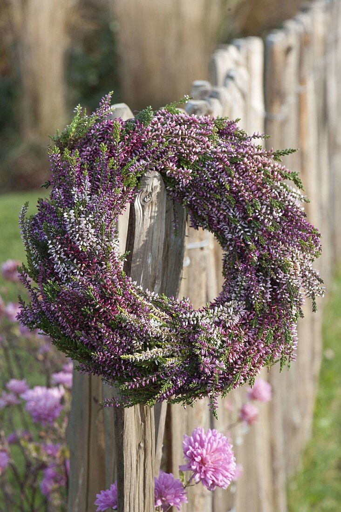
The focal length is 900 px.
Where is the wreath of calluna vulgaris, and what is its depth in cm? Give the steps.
Position in the image: (147, 317)
Endpoints: (55, 138), (273, 363)
Span in the image = sqrt((273 - 55)^2 + (363 - 138)^2) = 313 px
Physical span ≈ 29.3 cm
Depth = focal length * physical span / span in the image = 900 * 29.3 / 313 = 84.2 cm
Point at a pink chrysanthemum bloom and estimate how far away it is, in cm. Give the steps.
Position in the image: (209, 458)
Endpoints: (194, 429), (225, 488)
Span in the image = sqrt((225 - 194)^2 + (488 - 429)^2) = 67 px
Physical span ≈ 6.5 cm
Depth = focal length * physical span / span in the image = 900 * 6.5 / 67 = 87.3 cm
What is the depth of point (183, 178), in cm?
86.7
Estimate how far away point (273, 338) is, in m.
0.862
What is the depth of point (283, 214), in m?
0.867
